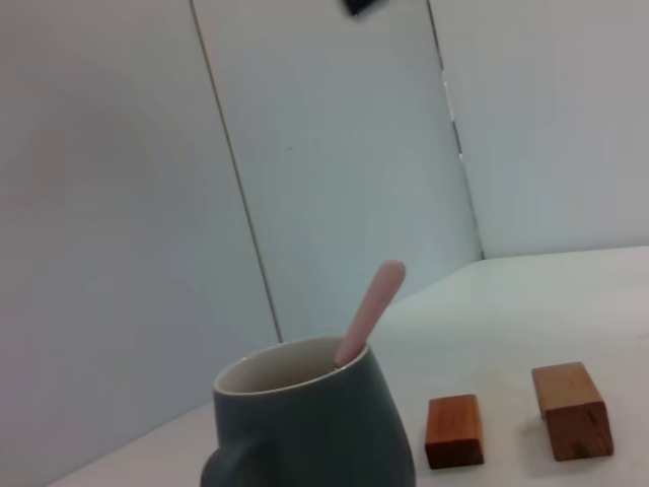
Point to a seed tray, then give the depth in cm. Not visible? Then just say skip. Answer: skip
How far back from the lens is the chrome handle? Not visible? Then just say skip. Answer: skip
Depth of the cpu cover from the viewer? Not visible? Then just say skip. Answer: skip
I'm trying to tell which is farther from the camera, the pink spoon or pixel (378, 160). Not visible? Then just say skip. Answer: Pixel (378, 160).
